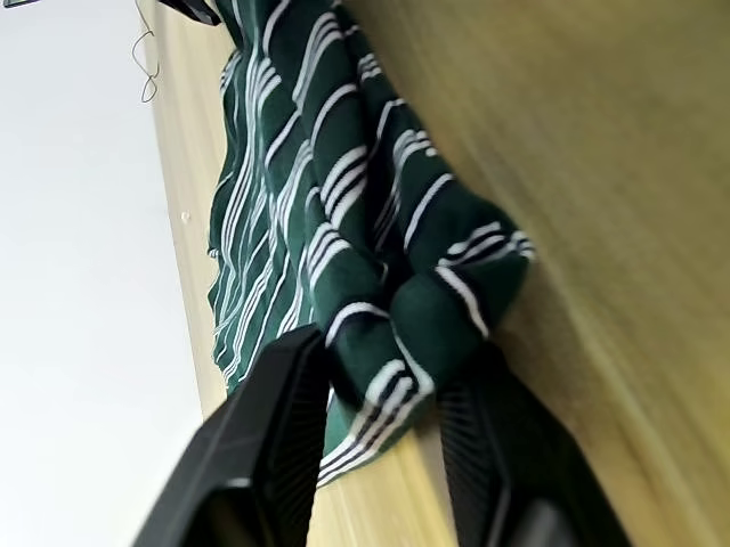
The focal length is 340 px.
Question: The bunched cloth at (422, 320) from the surface at (341, 345), distance?
Answer: about 1.9 cm

Question: distance camera the surface at (275, 203)
Answer: about 14.8 cm

Question: Compute the depth of the bunched cloth at (422, 320) in camera coordinates.
Answer: about 6.6 cm

Question: From the surface at (245, 266), how far is the surface at (332, 287)?
Answer: about 15.2 cm

Question: Estimate the real-world distance between the surface at (275, 203) and the surface at (470, 73).
Answer: about 9.3 cm

Question: Farther one, the surface at (245, 266) or the surface at (519, 211)?
Answer: the surface at (245, 266)

